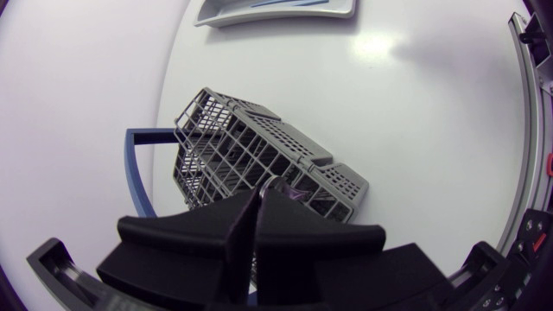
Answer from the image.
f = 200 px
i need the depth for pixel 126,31 About 42.4 centimeters
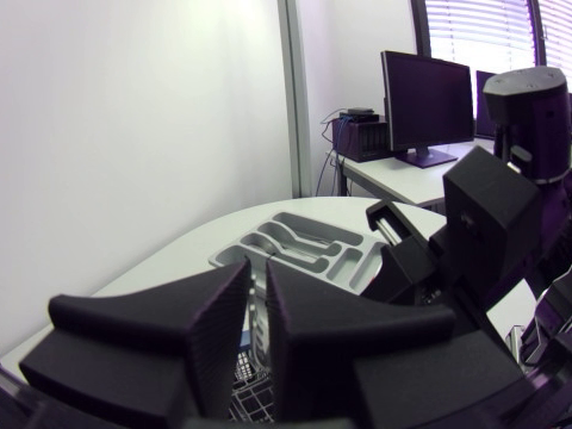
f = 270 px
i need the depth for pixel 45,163 About 39.9 centimeters
